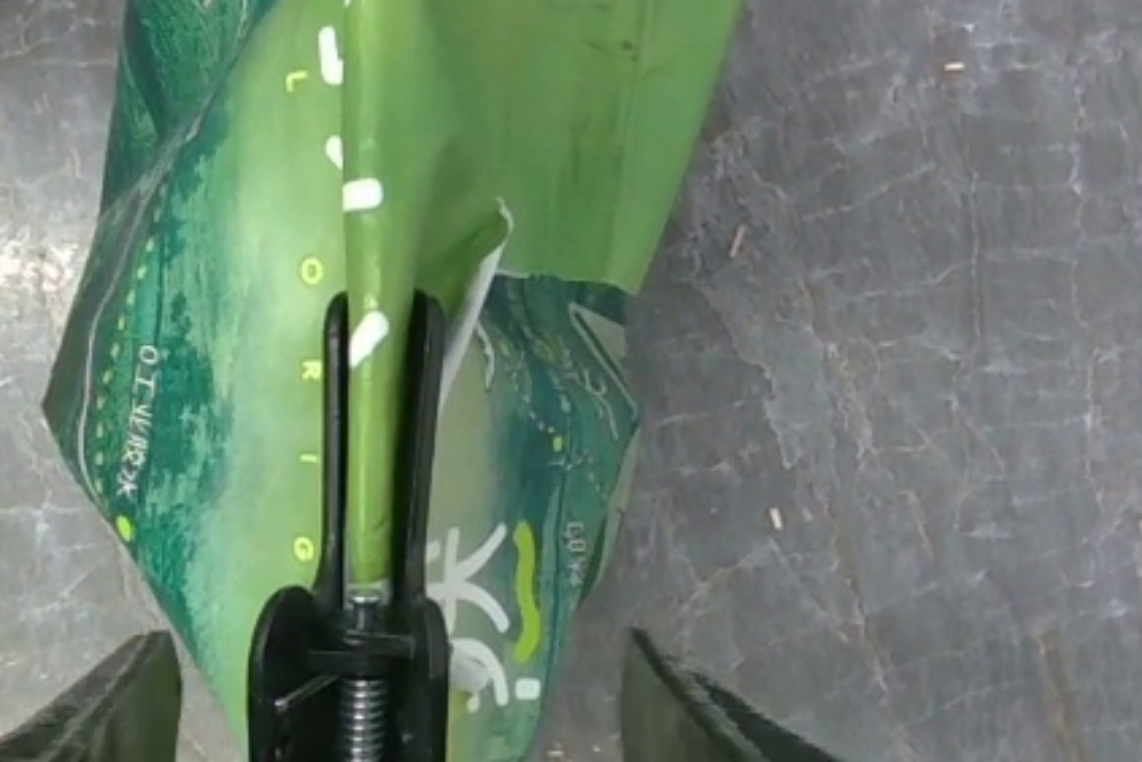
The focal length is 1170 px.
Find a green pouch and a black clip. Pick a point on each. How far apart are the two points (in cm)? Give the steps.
Green pouch: at (425, 44), depth: about 13.0 cm
Black clip: at (352, 652), depth: about 13.4 cm
Difference across the image: about 6.9 cm
Depth difference = 13.4 - 13.0 = 0.4 cm
Total distance = sqrt(difference across the image^2 + depth difference^2) = sqrt(6.9^2 + 0.4^2) = 6.9 cm
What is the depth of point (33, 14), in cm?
32.7
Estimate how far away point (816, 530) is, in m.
0.330
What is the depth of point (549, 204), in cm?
17.8
